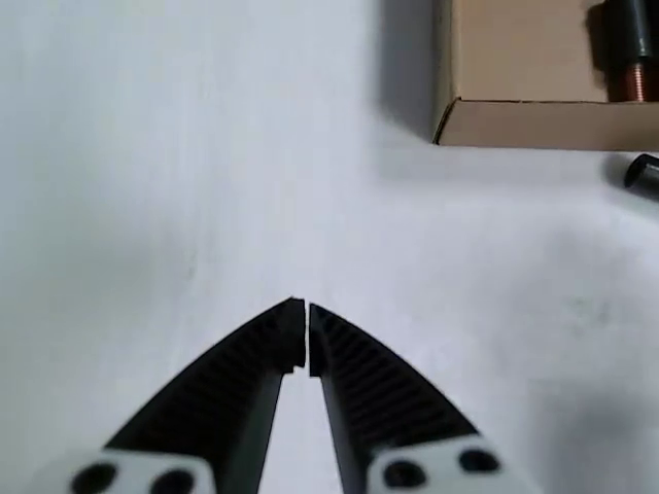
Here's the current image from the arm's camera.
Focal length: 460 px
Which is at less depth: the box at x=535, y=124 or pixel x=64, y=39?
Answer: the box at x=535, y=124
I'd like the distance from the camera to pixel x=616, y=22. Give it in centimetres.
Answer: 25.1 centimetres
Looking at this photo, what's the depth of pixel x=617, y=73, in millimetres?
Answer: 252 millimetres
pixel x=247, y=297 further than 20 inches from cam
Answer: no
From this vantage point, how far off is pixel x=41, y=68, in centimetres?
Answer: 27.5 centimetres
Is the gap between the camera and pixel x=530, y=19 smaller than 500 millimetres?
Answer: yes
